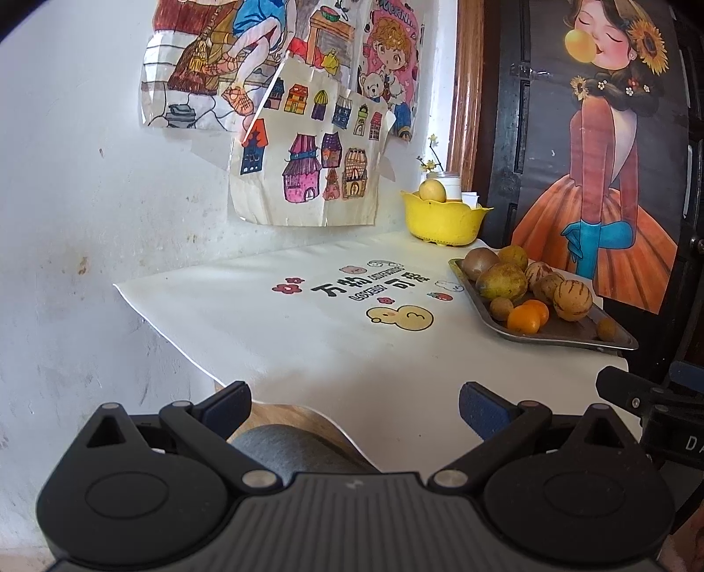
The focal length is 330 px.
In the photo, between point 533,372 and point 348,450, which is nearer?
point 348,450

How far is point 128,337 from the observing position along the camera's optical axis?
323mm

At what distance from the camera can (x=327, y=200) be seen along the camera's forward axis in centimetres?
53.6

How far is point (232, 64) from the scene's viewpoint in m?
0.312

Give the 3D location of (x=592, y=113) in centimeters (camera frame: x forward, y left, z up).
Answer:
(66.9, -73.4, 59.2)

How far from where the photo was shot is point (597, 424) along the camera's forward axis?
0.236ft

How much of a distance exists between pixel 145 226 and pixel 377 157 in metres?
0.479

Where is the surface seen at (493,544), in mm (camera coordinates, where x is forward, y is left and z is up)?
(39, -23, -39)

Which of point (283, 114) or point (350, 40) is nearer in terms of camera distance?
point (283, 114)

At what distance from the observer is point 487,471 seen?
0.060 meters

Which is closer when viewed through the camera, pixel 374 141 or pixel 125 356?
pixel 125 356

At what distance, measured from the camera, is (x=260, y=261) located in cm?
42.4

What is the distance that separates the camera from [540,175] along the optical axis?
2.728 feet

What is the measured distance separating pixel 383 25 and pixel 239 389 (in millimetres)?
735

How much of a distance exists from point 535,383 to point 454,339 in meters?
0.082

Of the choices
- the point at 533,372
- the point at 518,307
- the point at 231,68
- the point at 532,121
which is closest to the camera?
the point at 533,372

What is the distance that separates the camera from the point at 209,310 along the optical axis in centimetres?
27.3

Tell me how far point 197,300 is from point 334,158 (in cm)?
36.2

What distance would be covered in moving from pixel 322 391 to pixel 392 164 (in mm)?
631

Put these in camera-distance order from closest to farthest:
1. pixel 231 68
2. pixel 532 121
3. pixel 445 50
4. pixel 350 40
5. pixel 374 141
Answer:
pixel 231 68 < pixel 350 40 < pixel 374 141 < pixel 445 50 < pixel 532 121

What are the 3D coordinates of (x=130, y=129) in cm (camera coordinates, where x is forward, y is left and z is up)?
(25.0, 24.0, 18.8)

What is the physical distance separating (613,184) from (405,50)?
0.722m

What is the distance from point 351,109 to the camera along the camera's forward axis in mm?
516
